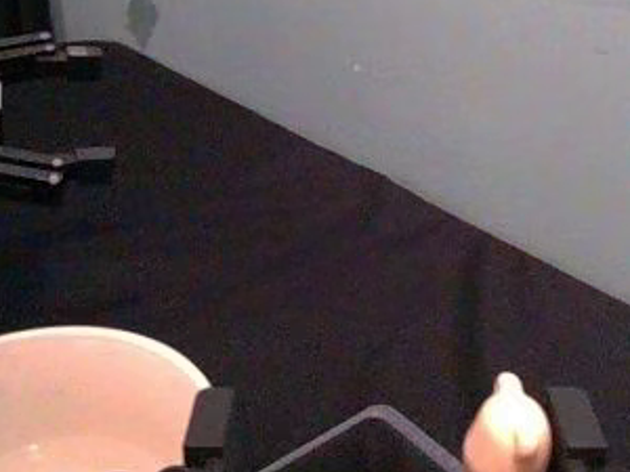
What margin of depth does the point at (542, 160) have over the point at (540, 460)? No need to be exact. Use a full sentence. The point at (542, 160) sits deeper in the scene than the point at (540, 460), by 344 millimetres.
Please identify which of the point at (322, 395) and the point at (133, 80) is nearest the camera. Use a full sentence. Looking at the point at (322, 395) and the point at (133, 80), the camera sits closer to the point at (322, 395).
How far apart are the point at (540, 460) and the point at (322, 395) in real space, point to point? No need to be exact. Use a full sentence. Between the point at (540, 460) and the point at (322, 395), the distance is 270 millimetres.
